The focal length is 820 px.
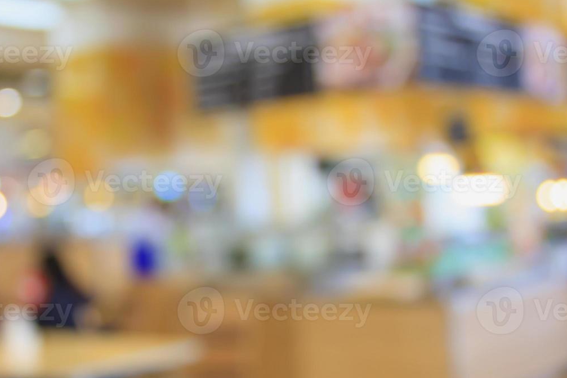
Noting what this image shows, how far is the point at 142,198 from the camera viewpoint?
348 inches

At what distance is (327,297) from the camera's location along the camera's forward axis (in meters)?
5.45

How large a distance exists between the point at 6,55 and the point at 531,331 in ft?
20.8

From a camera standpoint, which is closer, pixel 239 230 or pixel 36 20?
pixel 239 230

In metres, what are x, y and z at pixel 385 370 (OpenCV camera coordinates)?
(0.64, 1.14, 5.14)

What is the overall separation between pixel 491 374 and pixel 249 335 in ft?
6.47

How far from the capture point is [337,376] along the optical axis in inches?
211

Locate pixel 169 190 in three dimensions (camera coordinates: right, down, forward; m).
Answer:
(-1.25, 0.02, 8.87)

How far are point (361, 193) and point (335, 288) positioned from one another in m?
1.67

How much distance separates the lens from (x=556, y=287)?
5932 millimetres

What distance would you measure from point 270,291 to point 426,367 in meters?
1.26

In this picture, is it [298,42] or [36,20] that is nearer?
[298,42]

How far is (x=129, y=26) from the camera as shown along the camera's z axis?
27.2ft

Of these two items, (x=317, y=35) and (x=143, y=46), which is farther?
(x=143, y=46)

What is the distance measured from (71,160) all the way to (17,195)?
2512 millimetres

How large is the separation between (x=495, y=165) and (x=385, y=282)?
2.80m

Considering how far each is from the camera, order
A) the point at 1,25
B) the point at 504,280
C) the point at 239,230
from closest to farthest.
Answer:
the point at 504,280, the point at 239,230, the point at 1,25

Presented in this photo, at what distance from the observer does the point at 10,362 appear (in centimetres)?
343

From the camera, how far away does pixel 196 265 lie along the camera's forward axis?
661 cm

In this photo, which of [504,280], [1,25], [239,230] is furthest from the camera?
[1,25]

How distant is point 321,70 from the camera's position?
220 inches

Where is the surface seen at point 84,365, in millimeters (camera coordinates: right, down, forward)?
(-803, 714, 3259)

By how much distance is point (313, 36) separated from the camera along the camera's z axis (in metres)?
5.66
